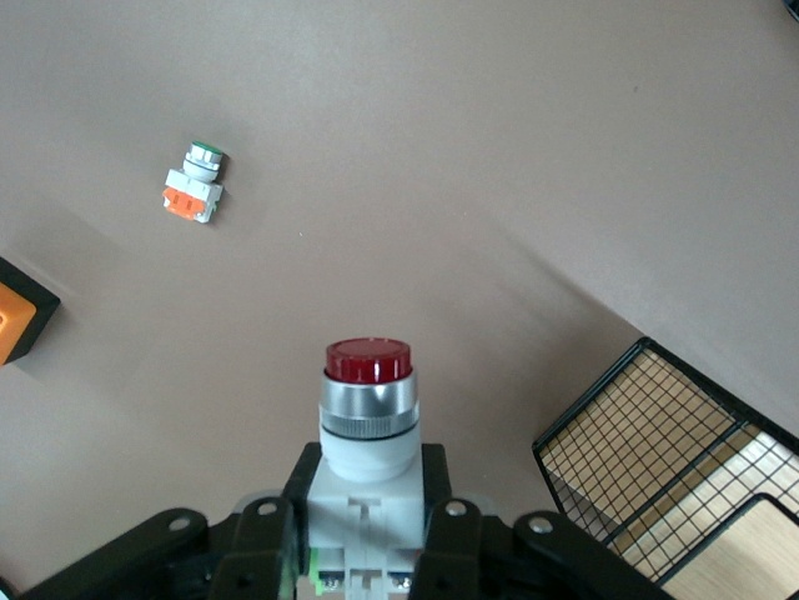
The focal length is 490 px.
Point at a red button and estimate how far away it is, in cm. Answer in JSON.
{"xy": [370, 361], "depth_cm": 12.8}
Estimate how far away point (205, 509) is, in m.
0.521
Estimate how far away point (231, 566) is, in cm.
9.0
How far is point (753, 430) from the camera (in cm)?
31.2
